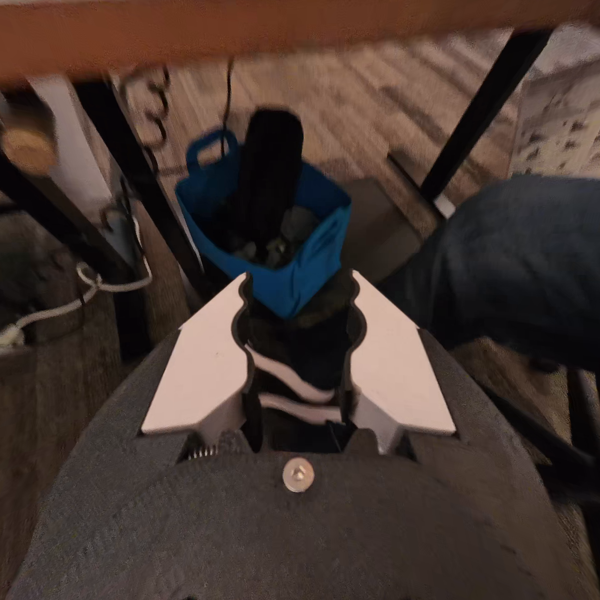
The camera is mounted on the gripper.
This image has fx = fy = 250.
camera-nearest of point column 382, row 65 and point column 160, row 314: point column 160, row 314
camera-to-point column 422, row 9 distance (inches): 7
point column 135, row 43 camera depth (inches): 6
